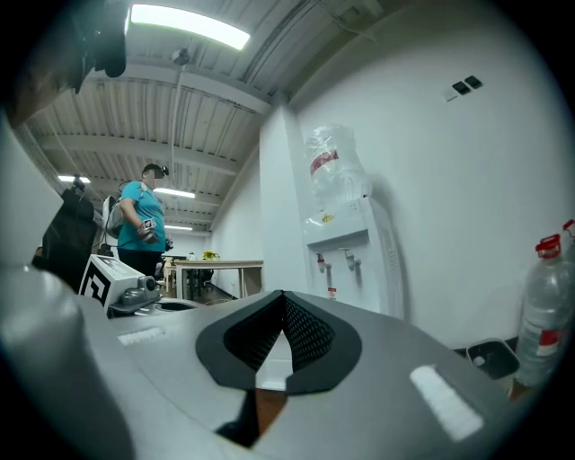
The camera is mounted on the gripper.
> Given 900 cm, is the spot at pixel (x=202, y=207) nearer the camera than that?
yes
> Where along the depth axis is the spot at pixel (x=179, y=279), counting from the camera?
About 103.9 cm.
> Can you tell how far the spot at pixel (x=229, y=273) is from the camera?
The depth is 292.2 cm.
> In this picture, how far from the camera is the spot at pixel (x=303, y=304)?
8.0 cm or so.
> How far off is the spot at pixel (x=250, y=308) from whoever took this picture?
Around 7.3 cm.
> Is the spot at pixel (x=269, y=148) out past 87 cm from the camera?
yes
